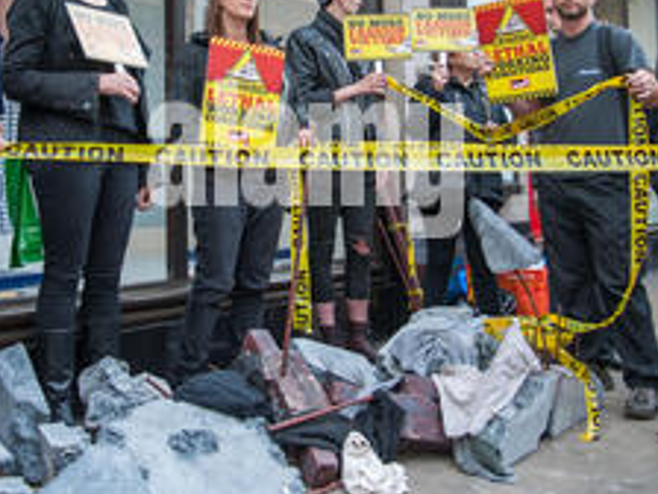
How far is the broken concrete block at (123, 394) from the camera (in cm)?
359.3
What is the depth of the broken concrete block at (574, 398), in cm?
398.0
